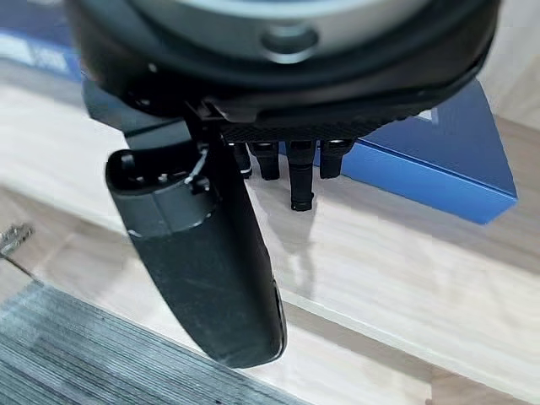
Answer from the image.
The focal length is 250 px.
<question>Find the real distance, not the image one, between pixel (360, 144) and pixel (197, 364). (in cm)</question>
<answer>The distance from pixel (360, 144) to pixel (197, 364) is 56.6 cm.</answer>
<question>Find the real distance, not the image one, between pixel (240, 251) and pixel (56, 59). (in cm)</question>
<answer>The distance from pixel (240, 251) to pixel (56, 59) is 32.7 cm.</answer>
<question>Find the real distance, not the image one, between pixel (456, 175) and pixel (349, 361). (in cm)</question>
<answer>The distance from pixel (456, 175) to pixel (349, 361) is 40.3 cm.</answer>
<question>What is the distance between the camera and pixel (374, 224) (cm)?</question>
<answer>The estimated depth of pixel (374, 224) from the camera is 20.2 cm.</answer>
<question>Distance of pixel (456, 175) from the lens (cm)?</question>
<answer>Judging by eye, pixel (456, 175) is 19.2 cm from the camera.</answer>
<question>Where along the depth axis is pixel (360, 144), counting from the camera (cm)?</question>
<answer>The range from the camera to pixel (360, 144) is 20.0 cm.</answer>
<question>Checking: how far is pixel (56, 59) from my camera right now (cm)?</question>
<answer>From the viewpoint of this photo, pixel (56, 59) is 25.9 cm away.</answer>
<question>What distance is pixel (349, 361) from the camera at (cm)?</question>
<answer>The camera's distance to pixel (349, 361) comes out to 46.3 cm.</answer>
